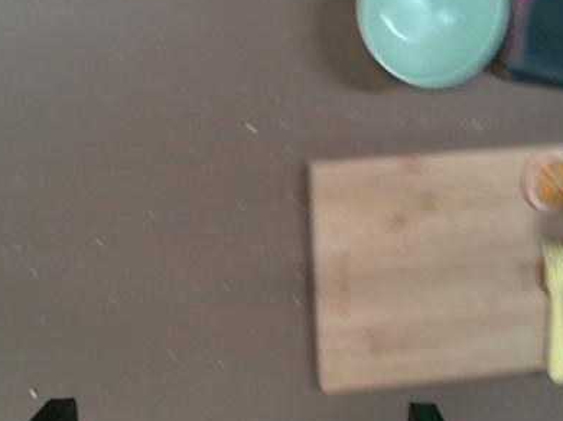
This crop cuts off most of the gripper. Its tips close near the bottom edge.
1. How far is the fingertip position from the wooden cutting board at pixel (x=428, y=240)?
40.4 centimetres.
